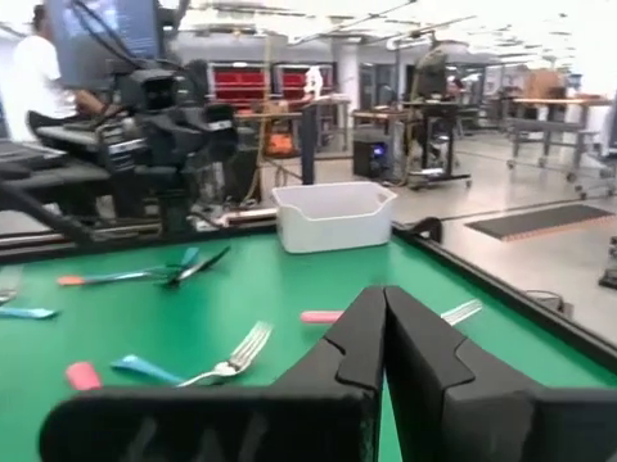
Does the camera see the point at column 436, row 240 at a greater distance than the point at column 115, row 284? yes
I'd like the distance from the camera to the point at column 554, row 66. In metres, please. 4.55 metres
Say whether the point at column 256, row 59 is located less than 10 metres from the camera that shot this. yes
